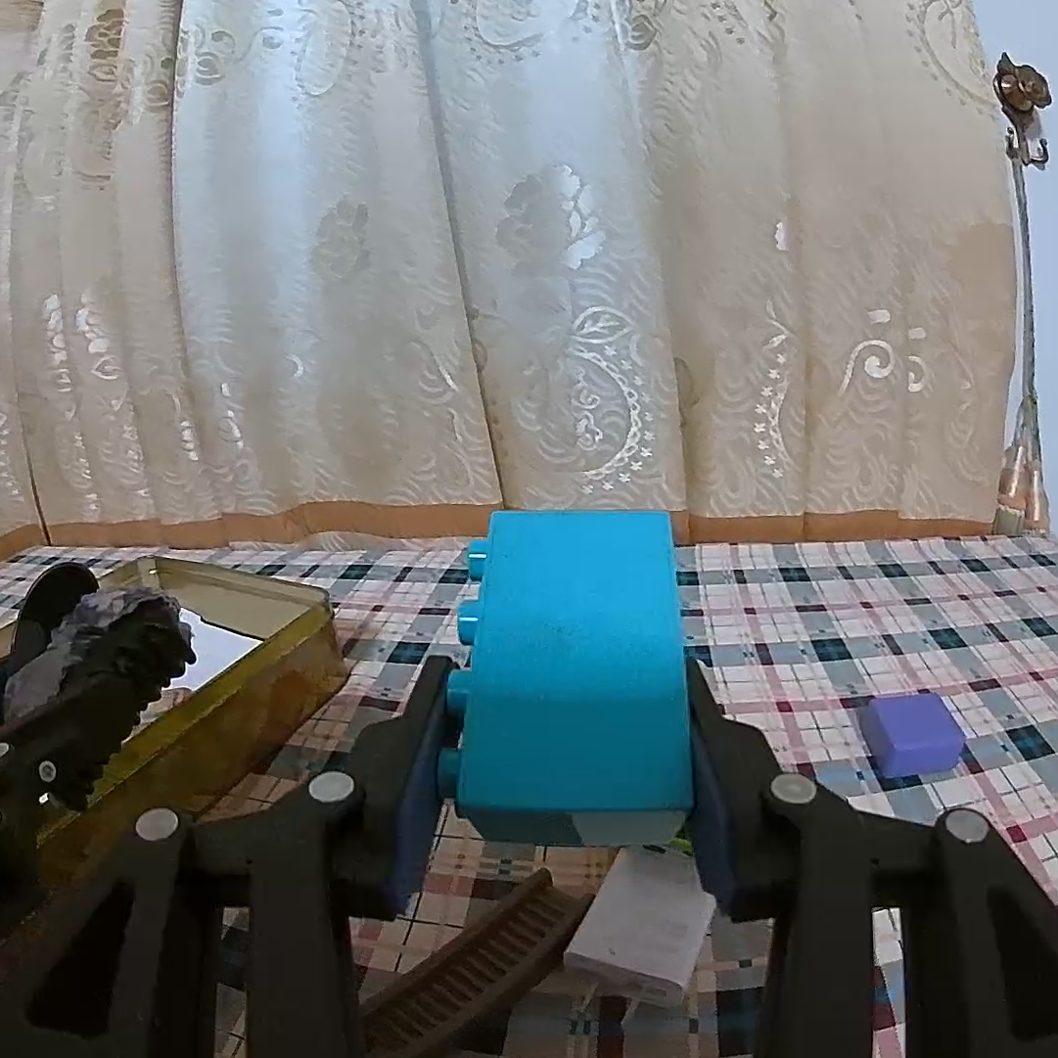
please estimate depth for the white box
Measure in centimeters. 14.8 cm
Exceeds 7 cm in width: the large cyan building brick? (Y/N) N
Roughly how far is the brown comb seen at (473, 960) from the purple block seen at (913, 730) in the actual scene in centimeters? 20.1 cm
